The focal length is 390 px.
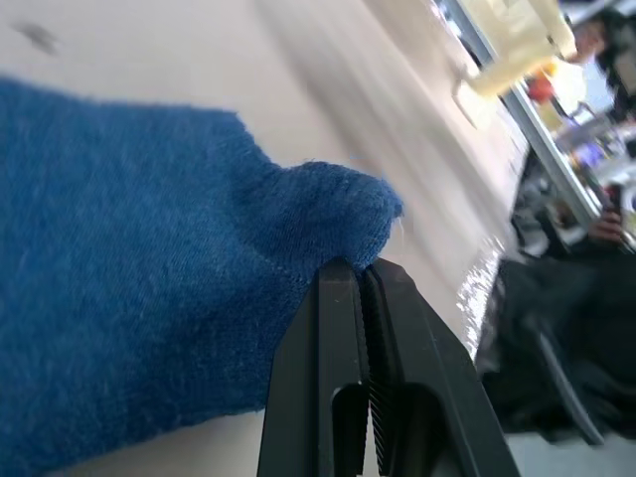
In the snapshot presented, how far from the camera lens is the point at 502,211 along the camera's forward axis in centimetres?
33.3

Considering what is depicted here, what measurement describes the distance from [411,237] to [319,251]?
108mm

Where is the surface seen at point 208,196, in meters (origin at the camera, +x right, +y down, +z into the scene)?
(-0.031, -0.013, 0.112)

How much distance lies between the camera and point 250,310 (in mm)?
97

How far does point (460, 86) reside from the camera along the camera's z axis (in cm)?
41.1

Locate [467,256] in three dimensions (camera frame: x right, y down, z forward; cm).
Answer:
(9.2, 1.0, 24.0)

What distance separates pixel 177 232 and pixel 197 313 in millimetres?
21

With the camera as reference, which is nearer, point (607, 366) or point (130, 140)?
point (130, 140)

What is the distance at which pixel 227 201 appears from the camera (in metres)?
0.116

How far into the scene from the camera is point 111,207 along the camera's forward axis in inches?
3.55

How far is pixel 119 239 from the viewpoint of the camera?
0.087 metres

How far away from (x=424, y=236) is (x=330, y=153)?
2.77 inches

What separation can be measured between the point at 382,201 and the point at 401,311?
38 millimetres

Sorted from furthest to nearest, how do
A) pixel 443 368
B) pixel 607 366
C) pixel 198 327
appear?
pixel 607 366 > pixel 198 327 > pixel 443 368

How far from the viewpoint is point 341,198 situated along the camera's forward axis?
10.8cm

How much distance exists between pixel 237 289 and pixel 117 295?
0.027 meters

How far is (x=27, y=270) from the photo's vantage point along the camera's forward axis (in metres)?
0.074

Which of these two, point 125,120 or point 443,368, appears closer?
point 443,368

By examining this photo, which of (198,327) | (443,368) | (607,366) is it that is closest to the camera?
(443,368)

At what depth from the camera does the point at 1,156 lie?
80 millimetres

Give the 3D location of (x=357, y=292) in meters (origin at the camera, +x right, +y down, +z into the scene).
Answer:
(0.008, 0.011, 0.079)

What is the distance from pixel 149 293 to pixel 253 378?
0.031 metres

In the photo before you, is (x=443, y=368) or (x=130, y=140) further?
(x=130, y=140)
